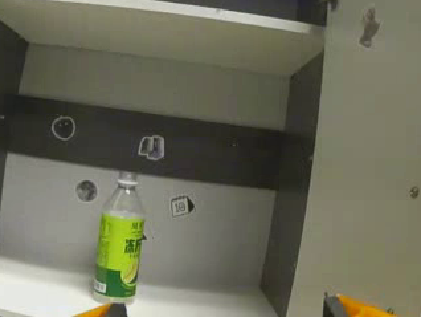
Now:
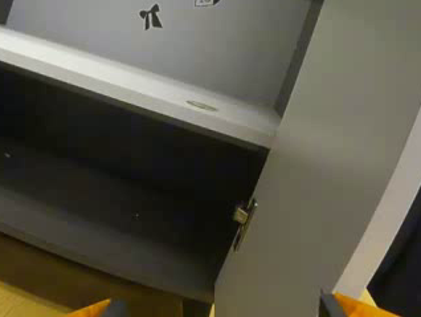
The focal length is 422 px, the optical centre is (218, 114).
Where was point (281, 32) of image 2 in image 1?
[256, 224]
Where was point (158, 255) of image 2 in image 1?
out of view
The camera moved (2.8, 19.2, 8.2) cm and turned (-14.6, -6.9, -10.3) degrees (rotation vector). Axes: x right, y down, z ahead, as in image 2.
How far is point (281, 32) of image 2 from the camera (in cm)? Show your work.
Match in image 1: (256, 224)
Lens distortion: too large to triangulate
Estimated depth ≈ 63.0 cm
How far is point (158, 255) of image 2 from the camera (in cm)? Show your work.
Match in image 1: out of view, so can't triangulate
Estimated depth ≈ 52.0 cm
